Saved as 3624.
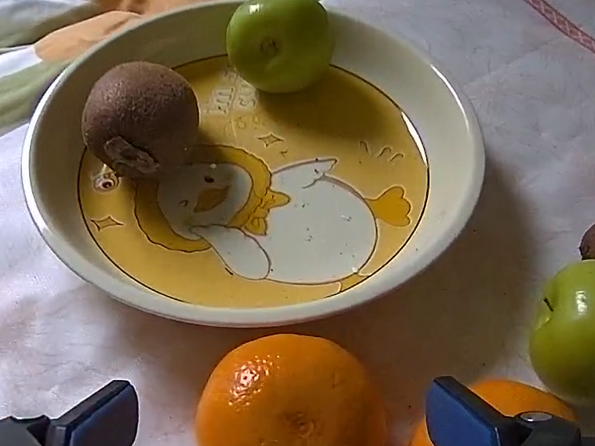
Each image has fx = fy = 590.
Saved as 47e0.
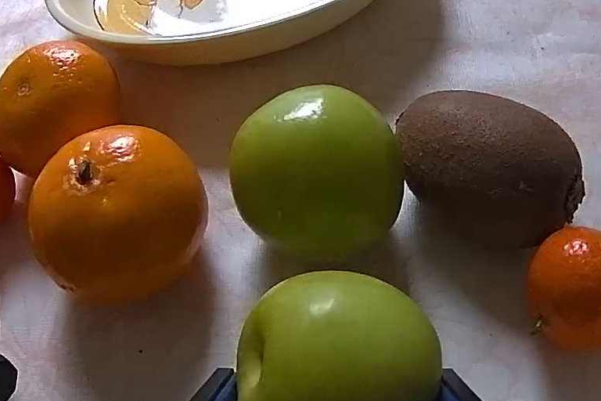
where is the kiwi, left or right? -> right
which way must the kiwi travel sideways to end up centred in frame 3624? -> right
